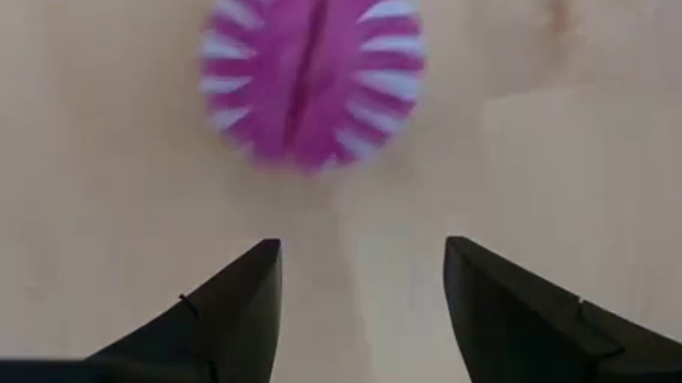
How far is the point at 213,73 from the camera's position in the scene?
11.2 centimetres

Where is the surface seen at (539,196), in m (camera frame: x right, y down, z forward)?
(0.064, 0.002, 0.161)

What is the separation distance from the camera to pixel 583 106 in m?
0.15

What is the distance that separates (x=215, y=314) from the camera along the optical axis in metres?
0.07

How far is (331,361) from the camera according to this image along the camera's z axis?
0.17 metres

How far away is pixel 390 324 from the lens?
171 mm

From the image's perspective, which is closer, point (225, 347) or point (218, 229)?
point (225, 347)

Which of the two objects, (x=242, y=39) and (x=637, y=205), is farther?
(x=637, y=205)

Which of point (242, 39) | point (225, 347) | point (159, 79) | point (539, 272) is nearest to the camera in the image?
point (225, 347)

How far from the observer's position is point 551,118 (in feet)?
0.50

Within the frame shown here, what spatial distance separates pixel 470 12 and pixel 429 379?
0.12m

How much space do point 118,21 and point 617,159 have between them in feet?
0.52

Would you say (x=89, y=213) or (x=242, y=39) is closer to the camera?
(x=242, y=39)

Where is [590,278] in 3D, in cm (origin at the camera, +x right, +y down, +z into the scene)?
(8.4, 2.9, 17.0)

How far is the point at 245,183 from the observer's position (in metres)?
0.15

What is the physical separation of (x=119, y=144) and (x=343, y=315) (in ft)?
0.30

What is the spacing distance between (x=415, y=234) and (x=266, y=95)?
0.08m

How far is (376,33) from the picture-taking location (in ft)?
0.35

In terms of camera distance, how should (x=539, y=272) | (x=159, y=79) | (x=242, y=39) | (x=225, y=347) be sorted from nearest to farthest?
(x=225, y=347), (x=242, y=39), (x=159, y=79), (x=539, y=272)

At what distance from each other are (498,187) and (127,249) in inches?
4.84

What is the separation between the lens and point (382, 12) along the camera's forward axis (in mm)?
106

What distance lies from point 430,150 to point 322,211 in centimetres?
4.0

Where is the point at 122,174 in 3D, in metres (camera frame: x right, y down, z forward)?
(-0.070, -0.006, 0.152)
